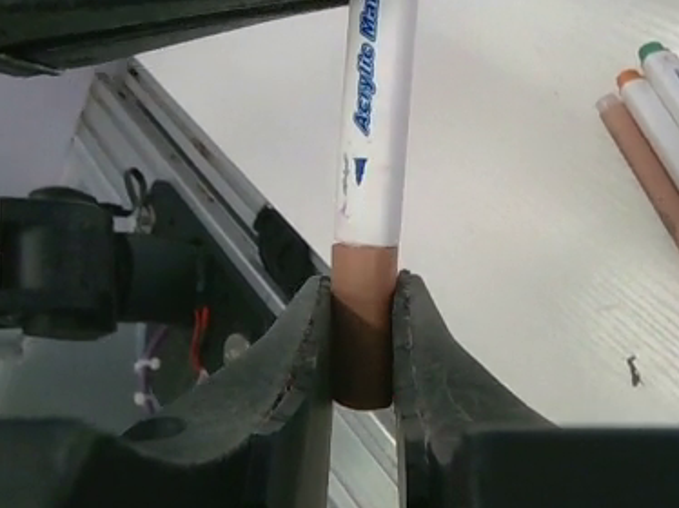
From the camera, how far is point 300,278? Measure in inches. 17.8
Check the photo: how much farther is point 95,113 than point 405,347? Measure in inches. 23.9
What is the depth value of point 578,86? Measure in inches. 12.2
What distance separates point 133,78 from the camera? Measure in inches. 25.8
